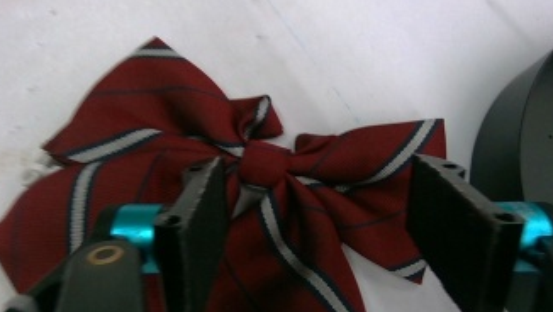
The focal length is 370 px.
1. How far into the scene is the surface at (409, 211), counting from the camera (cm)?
9.8 centimeters
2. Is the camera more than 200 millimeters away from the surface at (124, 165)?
nope
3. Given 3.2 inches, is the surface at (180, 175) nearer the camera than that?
nope
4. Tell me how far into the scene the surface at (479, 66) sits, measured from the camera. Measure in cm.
15.6 centimeters
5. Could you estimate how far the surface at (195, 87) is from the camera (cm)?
12.5 centimeters
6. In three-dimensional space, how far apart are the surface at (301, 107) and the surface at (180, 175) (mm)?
54 millimeters
